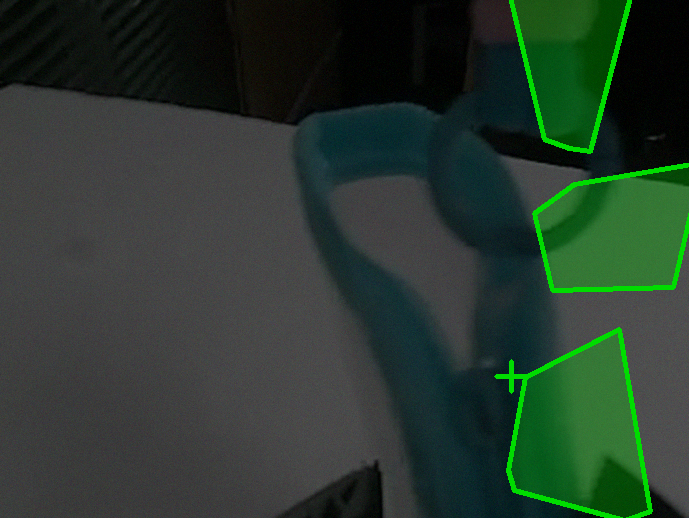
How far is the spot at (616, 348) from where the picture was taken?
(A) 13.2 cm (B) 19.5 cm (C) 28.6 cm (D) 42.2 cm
(D) 42.2 cm

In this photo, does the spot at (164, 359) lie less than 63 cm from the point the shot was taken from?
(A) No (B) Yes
(B) Yes

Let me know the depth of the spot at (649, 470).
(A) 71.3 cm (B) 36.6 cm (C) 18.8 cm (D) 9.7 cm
(B) 36.6 cm

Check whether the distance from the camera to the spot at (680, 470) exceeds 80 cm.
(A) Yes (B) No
(B) No

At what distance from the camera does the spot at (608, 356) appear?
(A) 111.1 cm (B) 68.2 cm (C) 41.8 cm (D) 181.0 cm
(C) 41.8 cm

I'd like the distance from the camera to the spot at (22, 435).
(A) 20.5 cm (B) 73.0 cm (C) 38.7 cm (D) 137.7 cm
(C) 38.7 cm

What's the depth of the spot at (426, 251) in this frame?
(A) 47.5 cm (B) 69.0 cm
(A) 47.5 cm

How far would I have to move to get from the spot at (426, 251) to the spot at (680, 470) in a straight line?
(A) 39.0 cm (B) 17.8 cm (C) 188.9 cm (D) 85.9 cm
(B) 17.8 cm

